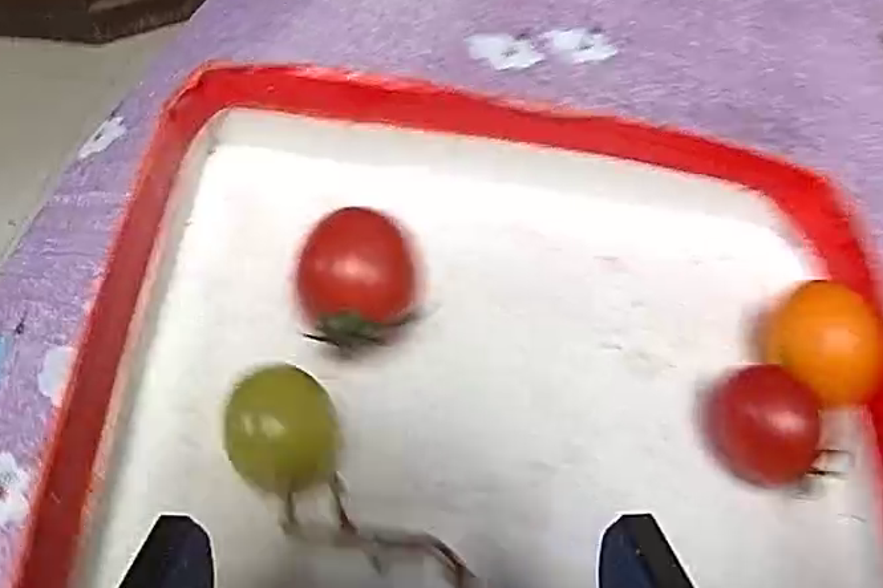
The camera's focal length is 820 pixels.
Q: Which way should I slide the crop box to centre the red tomato at (765, 418), right or left?
A: right
Q: In a mirrored copy of this image, which would be further right, the red tomato at (765, 418) or the green grape at (279, 418)?
A: the green grape
Q: Which way would a fan aimed from the orange at (825, 335) at the green grape at (279, 418) push the air, left or right as seen by the camera?
A: left
Q: Should the operator aim the camera further left or right to frame the orange at (825, 335) in the middle?
A: right
